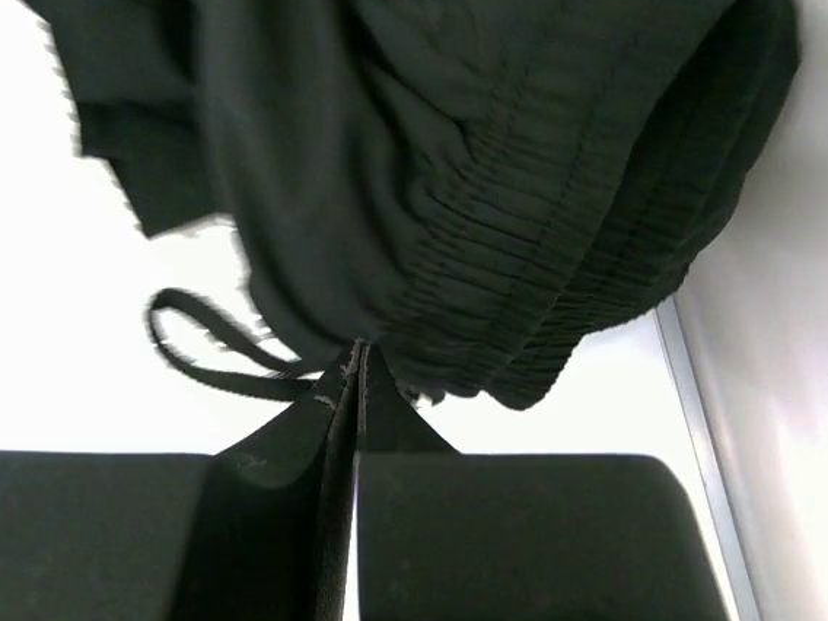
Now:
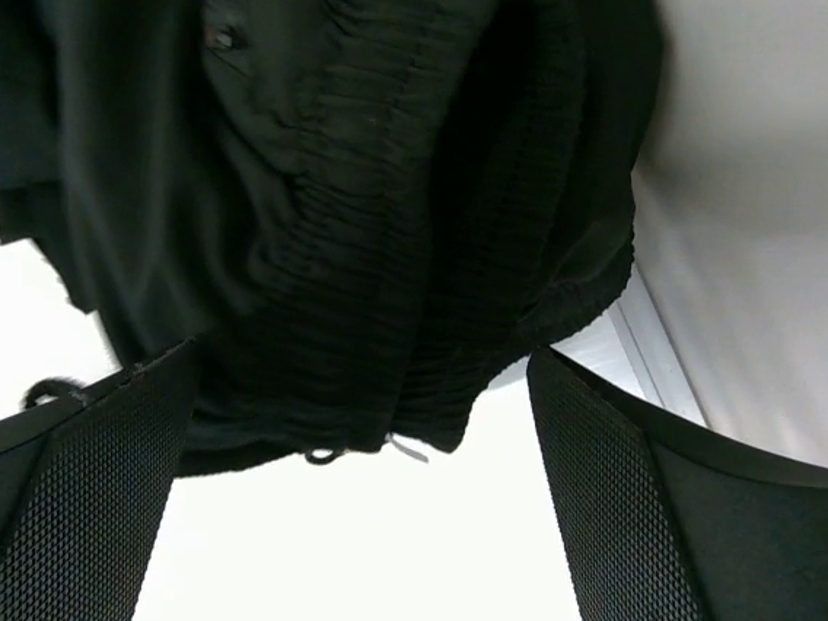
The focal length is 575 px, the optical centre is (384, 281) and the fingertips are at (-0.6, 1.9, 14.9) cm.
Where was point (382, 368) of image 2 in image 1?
[530, 309]
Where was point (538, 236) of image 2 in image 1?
[693, 207]
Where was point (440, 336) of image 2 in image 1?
[581, 288]
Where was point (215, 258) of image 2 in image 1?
[379, 189]
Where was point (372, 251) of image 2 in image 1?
[548, 199]
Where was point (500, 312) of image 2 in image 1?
[645, 271]
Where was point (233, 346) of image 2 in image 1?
[382, 272]
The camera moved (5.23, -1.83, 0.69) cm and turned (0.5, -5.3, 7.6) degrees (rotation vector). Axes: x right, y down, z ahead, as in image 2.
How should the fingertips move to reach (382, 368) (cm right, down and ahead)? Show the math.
Same point in image 1: (530, 309)
Lens distortion: small
Corrected for the turn = (530, 309) rotated by (-0.5, 5.3, -7.6) degrees = (591, 291)
Shift in x = 591 - 382 = 209 px
Pixels from centre = 591 - 384 = 207 px
Depth = (focal length * move right - pixels from centre * move ahead) / shift = (575 * 5.23 - 207 * 0.69) / 209 = (3007.25 - 142.83) / 209 = 2864.42 / 209 = 13.7 cm
Right of the camera = (x - centre x) * depth / focal length = (382 - 384) * 13.7 / 575 = 0.0 cm
Down from the camera = (y - centre y) * depth / focal length = (368 - 281) * 13.7 / 575 = 2.1 cm
From the fingertips = (right, down, depth) - fingertips = (0.0, 2.1, 13.7) - (-0.6, 1.9, 14.9) = (0.6, 0.2, -1.2) cm
If I closed now, would that point be between the fingertips? yes
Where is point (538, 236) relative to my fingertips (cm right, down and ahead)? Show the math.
Same point in image 1: (693, 207)
Lens distortion: small
Corrected for the turn = (693, 207) rotated by (-0.5, 5.3, -7.6) degrees = (751, 162)
Shift in x = 751 - 538 = 213 px
Pixels from centre = 751 - 384 = 367 px
Depth = (focal length * move right - pixels from centre * move ahead) / shift = (575 * 5.23 - 367 * 0.69) / 213 = (3007.25 - 253.23) / 213 = 2754.02 / 213 = 12.9 cm
Right of the camera = (x - centre x) * depth / focal length = (538 - 384) * 12.9 / 575 = 3.5 cm
Down from the camera = (y - centre y) * depth / focal length = (236 - 281) * 12.9 / 575 = -1.0 cm
From the fingertips = (right, down, depth) - fingertips = (3.5, -1.0, 12.9) - (-0.6, 1.9, 14.9) = (4.1, -2.9, -2.0) cm
If I closed now, would that point be between the fingertips? no
